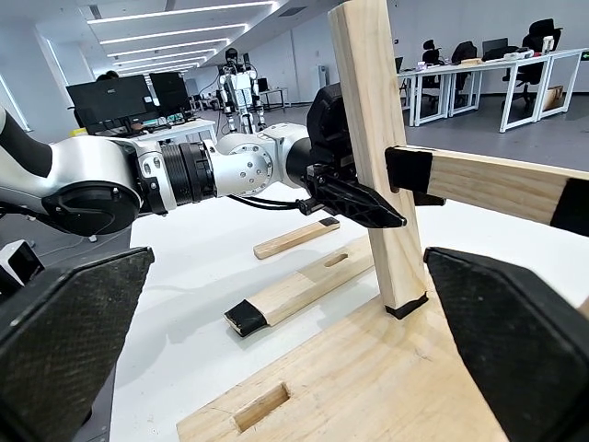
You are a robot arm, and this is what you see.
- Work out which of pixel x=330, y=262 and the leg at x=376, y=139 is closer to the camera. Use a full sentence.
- Comparing pixel x=330, y=262 and the leg at x=376, y=139, the smaller distance from the camera belongs to the leg at x=376, y=139.
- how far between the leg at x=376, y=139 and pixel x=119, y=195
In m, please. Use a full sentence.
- A straight line from the leg at x=376, y=139 to pixel x=119, y=195 would be 0.212 m long.
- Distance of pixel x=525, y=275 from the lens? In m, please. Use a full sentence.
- Seen from the camera, pixel x=525, y=275 lies at a depth of 0.061 m.
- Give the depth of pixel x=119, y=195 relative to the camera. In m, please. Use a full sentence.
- The picture puts pixel x=119, y=195 at a depth of 0.239 m.
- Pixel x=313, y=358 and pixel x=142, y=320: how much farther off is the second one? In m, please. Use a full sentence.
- The additional distance from the camera to pixel x=142, y=320, beyond pixel x=313, y=358, is 0.115 m.
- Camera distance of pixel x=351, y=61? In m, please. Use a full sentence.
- Pixel x=351, y=61 appears at a camera distance of 0.175 m.
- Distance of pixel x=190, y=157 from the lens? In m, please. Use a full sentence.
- The depth of pixel x=190, y=157 is 0.273 m.
